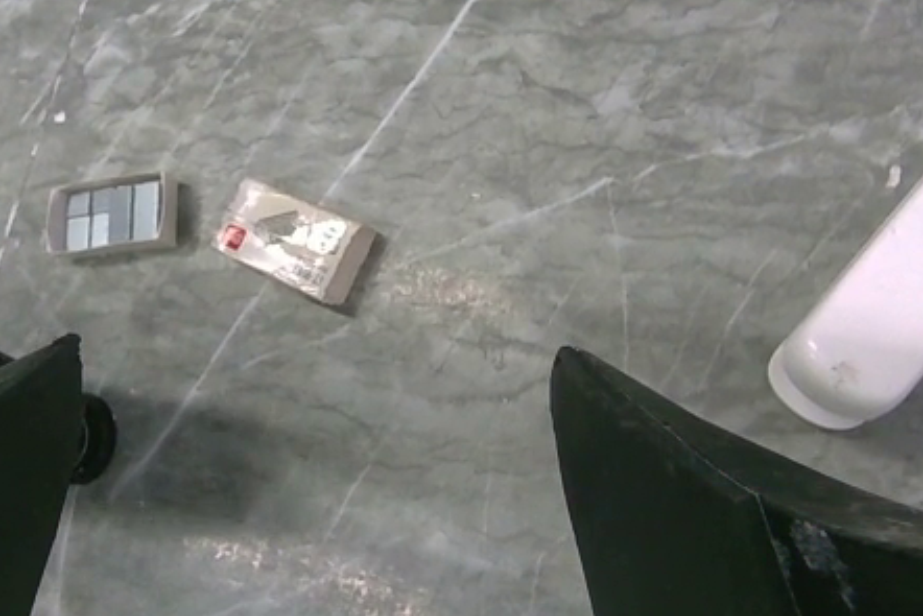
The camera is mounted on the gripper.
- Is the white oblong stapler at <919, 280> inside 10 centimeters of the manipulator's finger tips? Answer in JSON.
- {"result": false}
